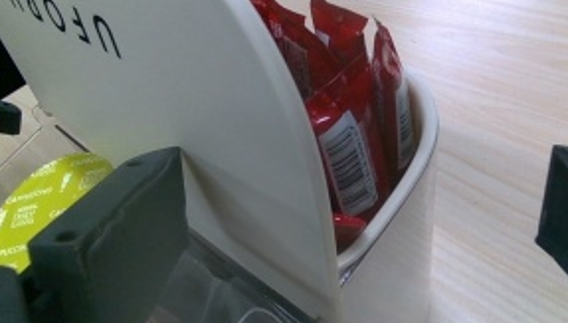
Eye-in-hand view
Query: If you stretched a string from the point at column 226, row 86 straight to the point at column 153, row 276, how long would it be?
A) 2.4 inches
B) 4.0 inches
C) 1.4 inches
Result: C) 1.4 inches
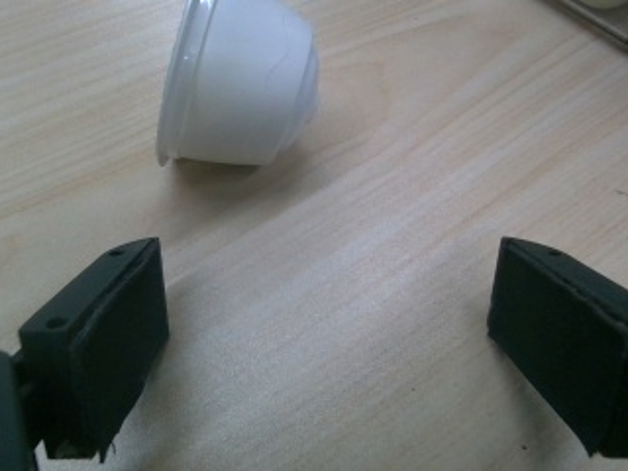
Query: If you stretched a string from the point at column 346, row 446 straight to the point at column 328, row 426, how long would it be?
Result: 0.2 inches
